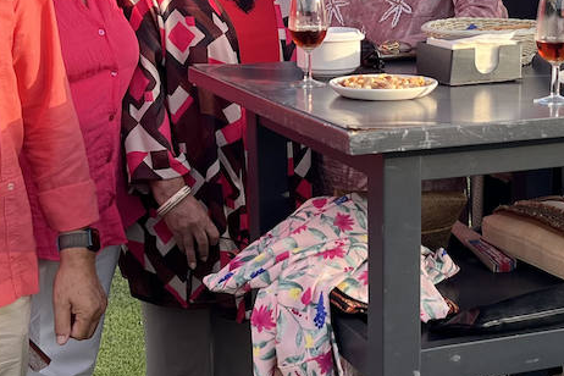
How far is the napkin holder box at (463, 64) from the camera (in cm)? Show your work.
Opposite edges: (416, 61), (524, 61)
True size ≈ 21.9 cm
Size in pixels = 524 - 416 = 108 px
Focal length ≈ 1100 px
Distance from the camera = focal length × true size / size in pixels = 1100 × 21.9 / 108 = 223.1 cm
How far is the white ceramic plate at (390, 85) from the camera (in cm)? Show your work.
Opposite edges: (330, 85), (438, 85)
True size ≈ 19.6 cm
Size in pixels = 438 - 330 = 108 px
Distance from the camera = focal length × true size / size in pixels = 1100 × 19.6 / 108 = 199.6 cm
